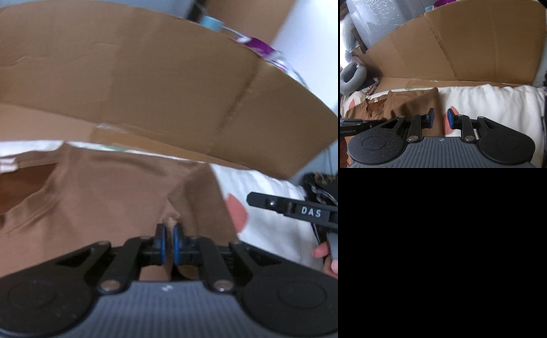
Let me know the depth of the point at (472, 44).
17 cm.
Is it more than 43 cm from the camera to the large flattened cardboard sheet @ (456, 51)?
No.
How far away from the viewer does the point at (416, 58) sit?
30 cm.
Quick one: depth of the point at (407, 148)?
5 cm.
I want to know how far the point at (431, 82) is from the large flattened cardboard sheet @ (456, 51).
16 cm.
